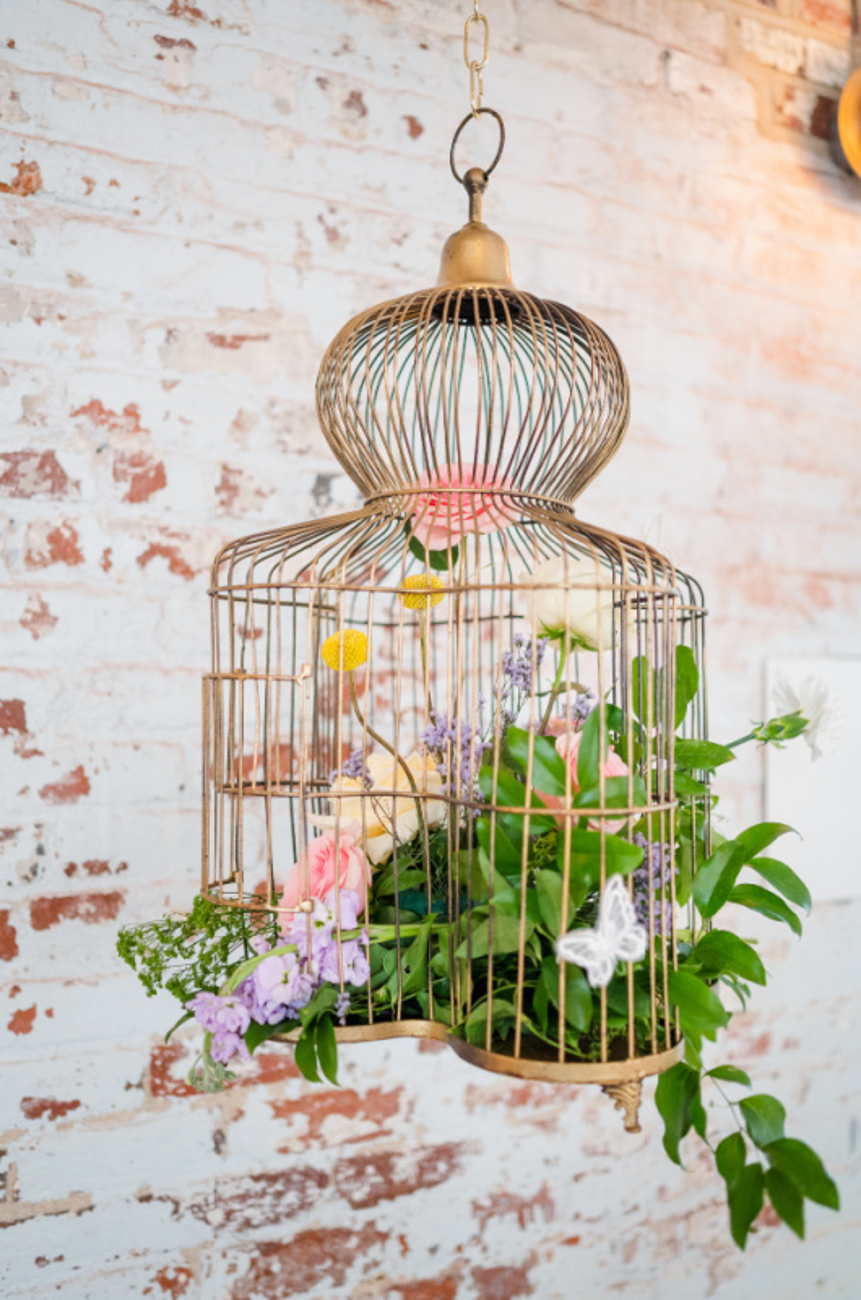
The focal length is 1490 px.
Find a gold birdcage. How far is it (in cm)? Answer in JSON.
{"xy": [463, 686], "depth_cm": 97.6}
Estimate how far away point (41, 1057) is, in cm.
131.1
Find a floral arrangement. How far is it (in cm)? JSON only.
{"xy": [567, 850], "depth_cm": 86.3}
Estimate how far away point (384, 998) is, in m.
0.946
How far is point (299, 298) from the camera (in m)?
1.452
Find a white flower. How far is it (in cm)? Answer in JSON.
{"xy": [382, 805], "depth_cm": 100.5}
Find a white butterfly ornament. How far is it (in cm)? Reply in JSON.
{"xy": [606, 936], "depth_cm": 82.7}
